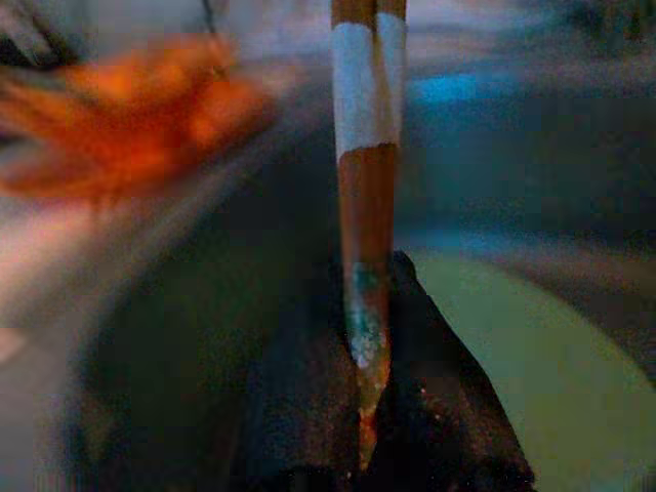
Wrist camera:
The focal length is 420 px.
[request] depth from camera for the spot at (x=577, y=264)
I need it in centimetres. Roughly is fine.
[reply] 36 centimetres
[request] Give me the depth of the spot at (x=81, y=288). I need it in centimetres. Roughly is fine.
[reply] 21 centimetres
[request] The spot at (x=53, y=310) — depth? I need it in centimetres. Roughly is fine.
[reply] 20 centimetres
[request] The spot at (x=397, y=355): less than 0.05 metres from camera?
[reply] No
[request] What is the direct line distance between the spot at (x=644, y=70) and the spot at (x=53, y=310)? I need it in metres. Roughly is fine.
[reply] 0.39 metres
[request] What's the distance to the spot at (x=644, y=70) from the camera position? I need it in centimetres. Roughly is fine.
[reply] 29 centimetres
